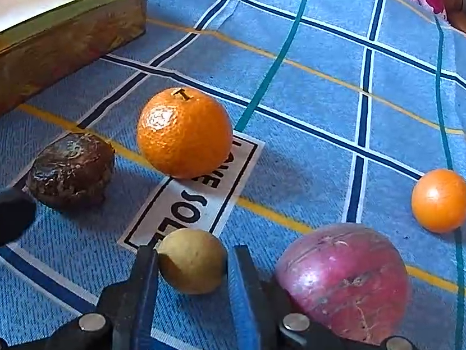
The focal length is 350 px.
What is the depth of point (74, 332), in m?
0.07
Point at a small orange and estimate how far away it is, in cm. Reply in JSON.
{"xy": [440, 200], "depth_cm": 15.1}
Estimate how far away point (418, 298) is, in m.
0.13
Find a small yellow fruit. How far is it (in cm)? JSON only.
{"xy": [190, 262], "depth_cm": 11.9}
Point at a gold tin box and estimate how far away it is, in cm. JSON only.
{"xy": [51, 27], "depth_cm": 19.1}
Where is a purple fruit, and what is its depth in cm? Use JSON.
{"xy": [345, 289], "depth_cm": 9.0}
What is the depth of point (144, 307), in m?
0.09
